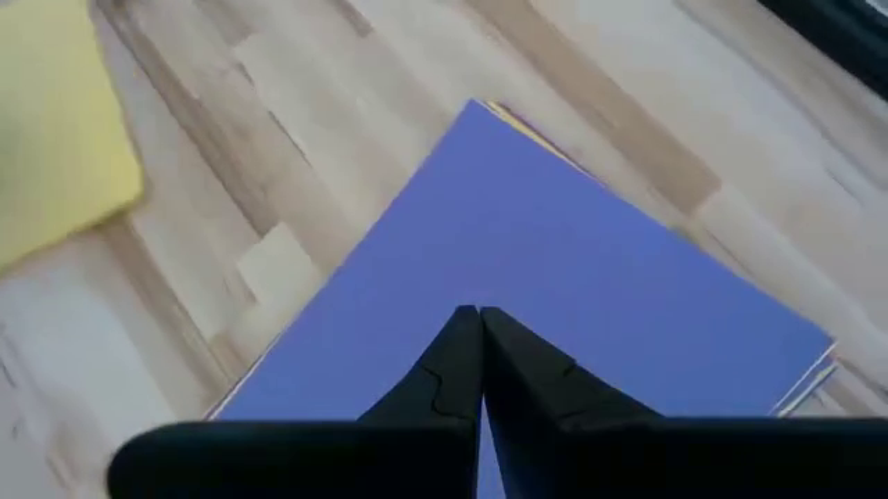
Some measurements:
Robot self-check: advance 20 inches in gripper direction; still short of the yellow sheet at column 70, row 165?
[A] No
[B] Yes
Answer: [A] No
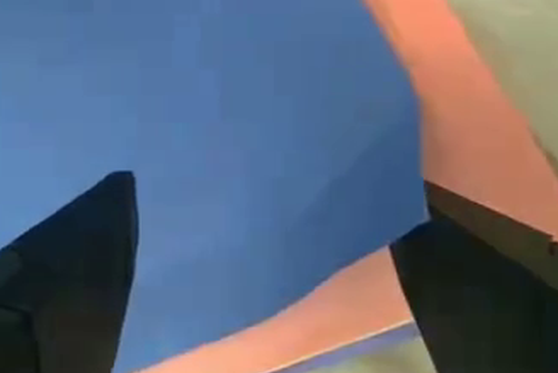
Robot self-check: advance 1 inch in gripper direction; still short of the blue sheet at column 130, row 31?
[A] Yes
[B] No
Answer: [A] Yes
